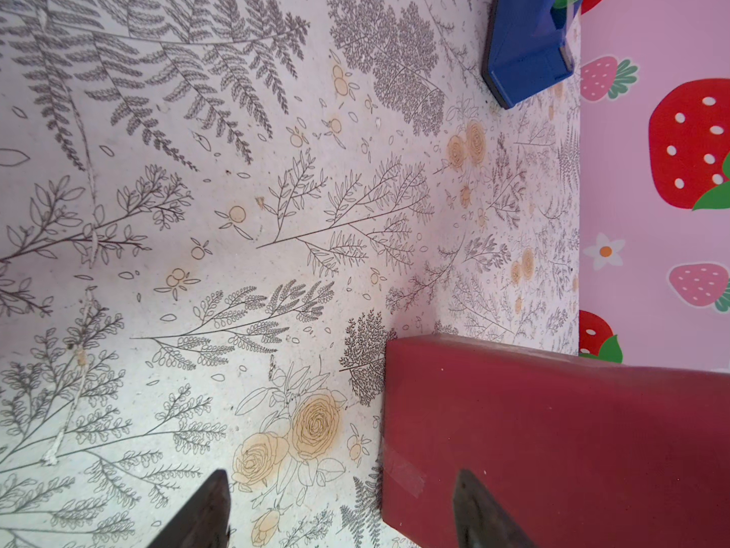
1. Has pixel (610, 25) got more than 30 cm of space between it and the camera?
Yep
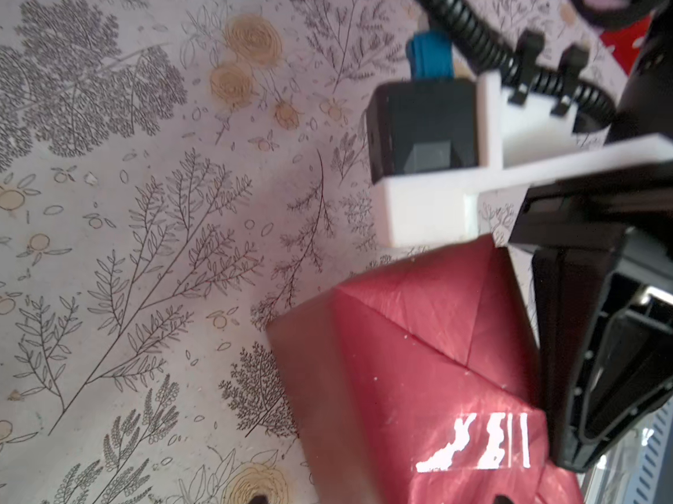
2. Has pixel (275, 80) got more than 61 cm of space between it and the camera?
Nope
